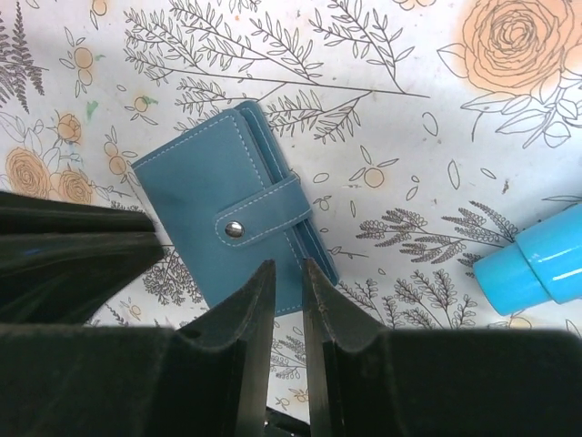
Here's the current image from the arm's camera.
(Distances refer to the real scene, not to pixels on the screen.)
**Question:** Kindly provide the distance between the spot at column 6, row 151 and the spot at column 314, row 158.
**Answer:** approximately 21.6 cm

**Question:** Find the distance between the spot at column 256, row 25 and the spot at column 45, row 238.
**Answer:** approximately 12.5 cm

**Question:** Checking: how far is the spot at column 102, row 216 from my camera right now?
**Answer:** approximately 13.1 cm

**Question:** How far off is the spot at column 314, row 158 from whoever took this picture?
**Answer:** approximately 17.5 cm

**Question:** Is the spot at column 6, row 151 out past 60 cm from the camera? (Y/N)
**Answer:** N

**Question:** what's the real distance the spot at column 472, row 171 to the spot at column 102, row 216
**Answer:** approximately 15.2 cm

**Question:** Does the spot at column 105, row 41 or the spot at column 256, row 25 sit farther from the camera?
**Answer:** the spot at column 105, row 41

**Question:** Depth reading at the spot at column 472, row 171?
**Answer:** approximately 15.4 cm

